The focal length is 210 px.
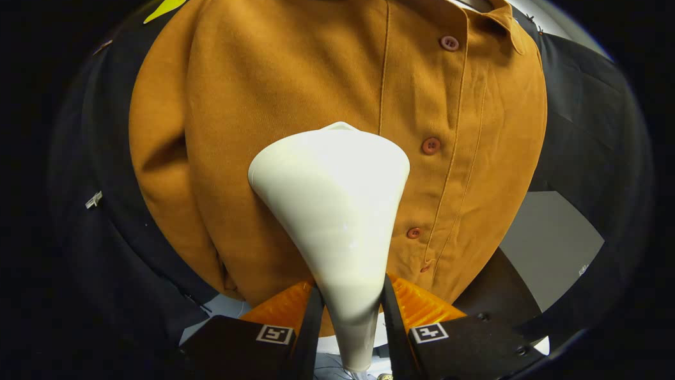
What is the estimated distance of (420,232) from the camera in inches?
7.23

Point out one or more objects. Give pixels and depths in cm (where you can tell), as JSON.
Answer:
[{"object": "white garment steamer", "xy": [335, 206], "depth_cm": 11.2}, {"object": "brown button-up shirt", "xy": [297, 97], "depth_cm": 10.6}, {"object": "grey panel", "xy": [546, 244]}]

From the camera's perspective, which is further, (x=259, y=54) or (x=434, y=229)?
(x=434, y=229)

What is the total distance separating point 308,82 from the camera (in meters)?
0.10

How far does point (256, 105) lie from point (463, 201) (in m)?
0.20

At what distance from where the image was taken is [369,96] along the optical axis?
11.3cm

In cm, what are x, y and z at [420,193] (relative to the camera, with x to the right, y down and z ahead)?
(6.6, 0.3, 15.9)

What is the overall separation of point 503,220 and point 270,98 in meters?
0.28

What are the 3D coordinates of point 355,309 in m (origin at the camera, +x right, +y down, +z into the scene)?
(0.009, 0.081, 0.104)

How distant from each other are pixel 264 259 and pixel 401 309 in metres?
0.12

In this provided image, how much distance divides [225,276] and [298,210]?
0.17m

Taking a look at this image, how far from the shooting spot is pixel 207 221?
139mm

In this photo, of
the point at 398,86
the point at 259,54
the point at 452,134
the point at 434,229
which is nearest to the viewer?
the point at 259,54

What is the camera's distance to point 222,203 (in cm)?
13.0

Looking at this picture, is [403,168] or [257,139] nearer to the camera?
[257,139]

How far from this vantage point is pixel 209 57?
3.11 inches

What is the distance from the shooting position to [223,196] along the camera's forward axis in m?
0.13

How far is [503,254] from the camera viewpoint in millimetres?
233
